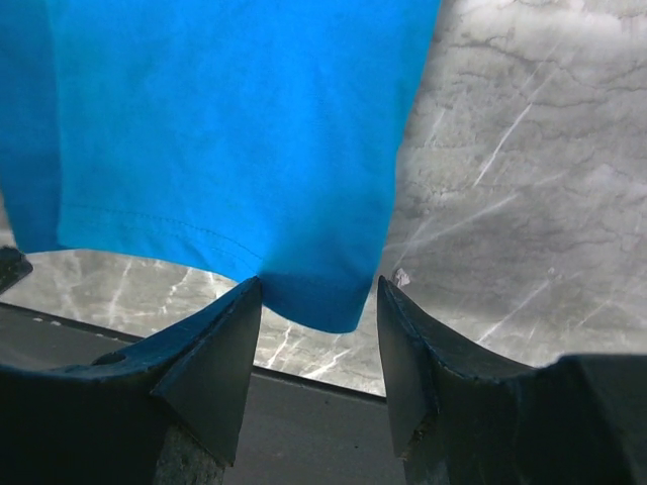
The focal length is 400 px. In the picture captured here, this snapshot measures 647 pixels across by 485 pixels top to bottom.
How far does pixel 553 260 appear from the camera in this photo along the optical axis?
15.0 cm

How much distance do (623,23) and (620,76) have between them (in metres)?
0.014

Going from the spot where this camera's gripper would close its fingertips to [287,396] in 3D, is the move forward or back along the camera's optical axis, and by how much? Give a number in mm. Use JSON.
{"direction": "forward", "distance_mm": 64}

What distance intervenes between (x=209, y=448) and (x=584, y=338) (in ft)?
0.503

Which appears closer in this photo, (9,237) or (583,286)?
(583,286)

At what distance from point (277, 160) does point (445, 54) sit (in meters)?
0.064

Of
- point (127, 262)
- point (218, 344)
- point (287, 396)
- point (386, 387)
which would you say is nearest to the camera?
point (218, 344)

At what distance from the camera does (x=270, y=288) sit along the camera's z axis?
0.522ft

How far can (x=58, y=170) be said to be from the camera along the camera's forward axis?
154 mm

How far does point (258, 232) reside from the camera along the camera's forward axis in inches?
5.99

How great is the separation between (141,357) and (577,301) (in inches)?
6.18

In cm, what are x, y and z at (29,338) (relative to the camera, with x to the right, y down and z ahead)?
(-17.7, 5.8, 23.0)

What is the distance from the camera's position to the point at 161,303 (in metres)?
0.199

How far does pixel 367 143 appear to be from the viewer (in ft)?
0.429

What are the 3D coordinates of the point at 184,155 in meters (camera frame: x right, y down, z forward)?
(-0.054, -0.031, 0.145)

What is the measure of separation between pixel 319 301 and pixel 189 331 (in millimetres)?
67

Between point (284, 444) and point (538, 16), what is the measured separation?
237 millimetres

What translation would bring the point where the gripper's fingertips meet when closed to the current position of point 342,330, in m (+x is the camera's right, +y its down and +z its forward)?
(0.010, 0.018, 0.011)

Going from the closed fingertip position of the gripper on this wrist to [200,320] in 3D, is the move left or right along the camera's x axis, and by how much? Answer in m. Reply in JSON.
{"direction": "left", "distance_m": 0.028}

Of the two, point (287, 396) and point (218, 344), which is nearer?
point (218, 344)

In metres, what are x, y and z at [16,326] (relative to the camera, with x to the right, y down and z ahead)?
(-0.182, 0.050, 0.228)

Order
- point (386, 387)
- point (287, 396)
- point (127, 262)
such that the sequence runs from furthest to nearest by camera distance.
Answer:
point (287, 396)
point (127, 262)
point (386, 387)

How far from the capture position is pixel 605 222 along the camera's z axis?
0.140 m

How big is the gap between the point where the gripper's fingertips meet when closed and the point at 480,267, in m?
0.065

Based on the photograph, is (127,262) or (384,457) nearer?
(127,262)

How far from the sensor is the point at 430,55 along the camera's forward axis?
0.125 m

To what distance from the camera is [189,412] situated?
0.077m
